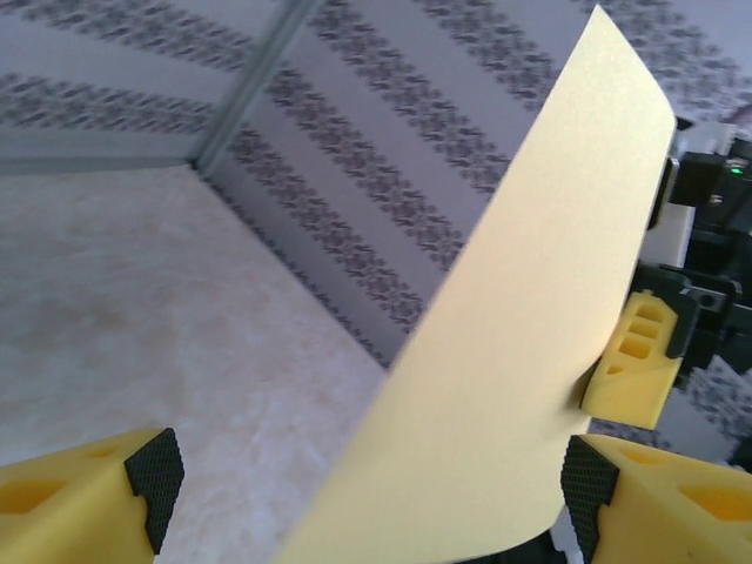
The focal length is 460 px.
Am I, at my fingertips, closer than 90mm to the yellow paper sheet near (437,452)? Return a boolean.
True

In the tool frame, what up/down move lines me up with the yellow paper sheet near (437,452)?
Down 31mm

